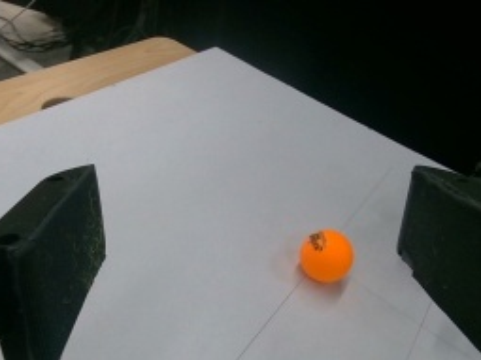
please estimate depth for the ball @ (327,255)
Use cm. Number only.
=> 30
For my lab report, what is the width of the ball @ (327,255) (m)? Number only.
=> 0.04
